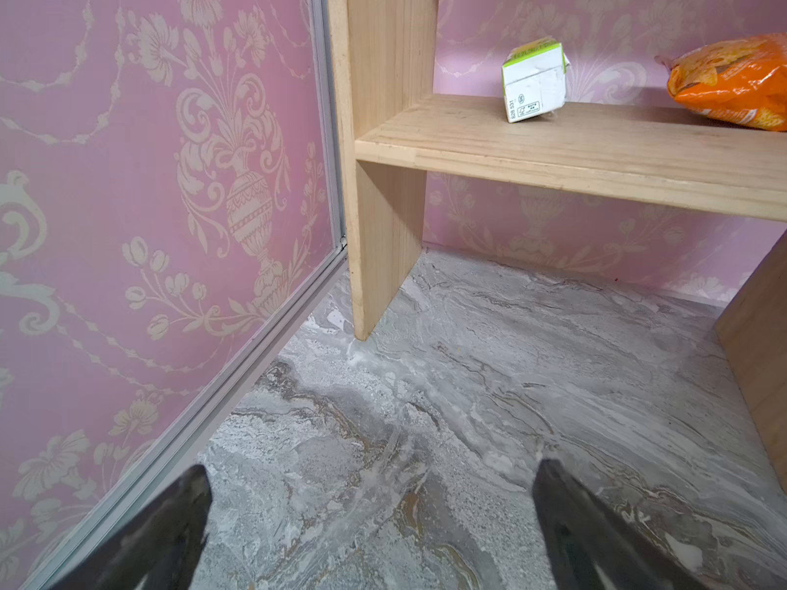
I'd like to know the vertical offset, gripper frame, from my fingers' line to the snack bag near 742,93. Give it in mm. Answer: 99 up
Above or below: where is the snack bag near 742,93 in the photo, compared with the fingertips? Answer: Above.
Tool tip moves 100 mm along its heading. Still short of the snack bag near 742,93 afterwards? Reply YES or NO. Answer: YES.
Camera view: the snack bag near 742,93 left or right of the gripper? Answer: right
